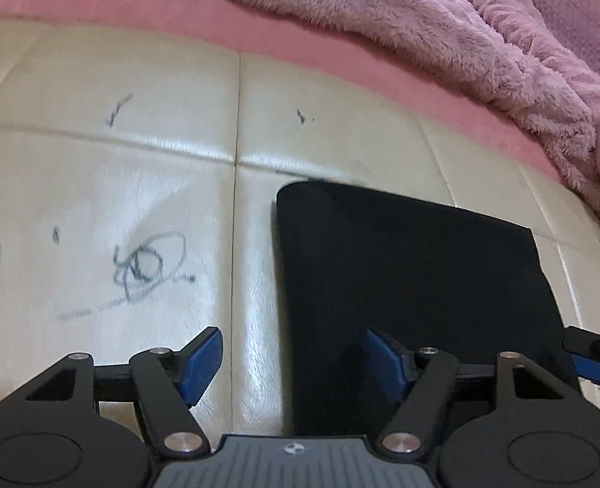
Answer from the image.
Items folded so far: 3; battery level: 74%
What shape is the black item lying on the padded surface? It is roughly rectangular with rounded corners.
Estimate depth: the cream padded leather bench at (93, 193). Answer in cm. 18.6 centimeters.
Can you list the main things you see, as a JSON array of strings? ["cream padded surface", "black folded item", "fluffy pink blanket", "black and blue gripper"]
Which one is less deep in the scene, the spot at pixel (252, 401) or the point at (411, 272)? The spot at pixel (252, 401).
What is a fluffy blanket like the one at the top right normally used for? Keeping someone warm
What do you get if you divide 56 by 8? Seven
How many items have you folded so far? I have folded 3 items so far.
